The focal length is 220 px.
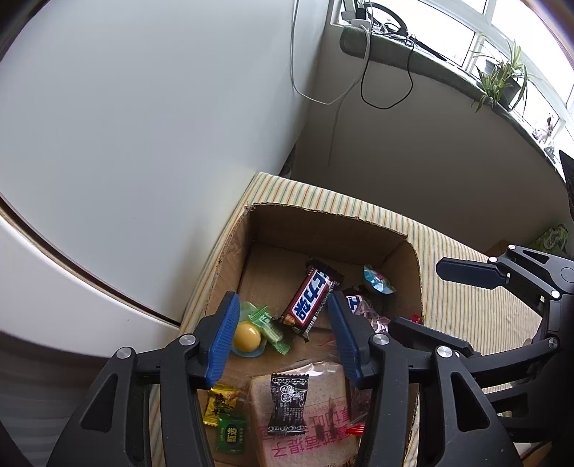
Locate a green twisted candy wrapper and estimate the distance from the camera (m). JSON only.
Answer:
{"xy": [268, 327], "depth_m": 0.183}

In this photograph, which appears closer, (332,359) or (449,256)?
(332,359)

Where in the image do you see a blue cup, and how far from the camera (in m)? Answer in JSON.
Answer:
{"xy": [247, 337], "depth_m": 0.174}

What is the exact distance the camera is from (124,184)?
0.092 meters

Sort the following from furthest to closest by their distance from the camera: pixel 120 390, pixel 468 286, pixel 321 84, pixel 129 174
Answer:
pixel 321 84 > pixel 468 286 > pixel 129 174 > pixel 120 390

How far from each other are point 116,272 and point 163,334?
0.088m

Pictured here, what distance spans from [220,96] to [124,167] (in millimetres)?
105

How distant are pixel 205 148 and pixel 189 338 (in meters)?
0.144

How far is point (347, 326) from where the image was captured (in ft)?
0.278

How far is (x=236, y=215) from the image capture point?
273 millimetres

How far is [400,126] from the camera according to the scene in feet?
1.654

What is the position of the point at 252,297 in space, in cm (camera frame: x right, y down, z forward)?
(-3.3, 6.1, 20.8)

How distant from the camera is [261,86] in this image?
0.216 m

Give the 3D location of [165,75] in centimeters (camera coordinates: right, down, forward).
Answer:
(-6.6, -8.7, 8.6)

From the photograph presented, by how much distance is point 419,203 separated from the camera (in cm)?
67.8

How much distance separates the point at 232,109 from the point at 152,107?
0.103 m

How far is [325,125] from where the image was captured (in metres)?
0.591

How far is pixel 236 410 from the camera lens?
143 millimetres

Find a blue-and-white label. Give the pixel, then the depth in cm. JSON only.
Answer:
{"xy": [310, 301], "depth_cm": 19.0}

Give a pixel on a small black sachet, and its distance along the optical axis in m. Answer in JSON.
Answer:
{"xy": [288, 405], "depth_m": 0.122}

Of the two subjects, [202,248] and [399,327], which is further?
[202,248]

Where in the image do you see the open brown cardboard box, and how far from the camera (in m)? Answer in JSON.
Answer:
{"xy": [325, 223], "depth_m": 0.207}
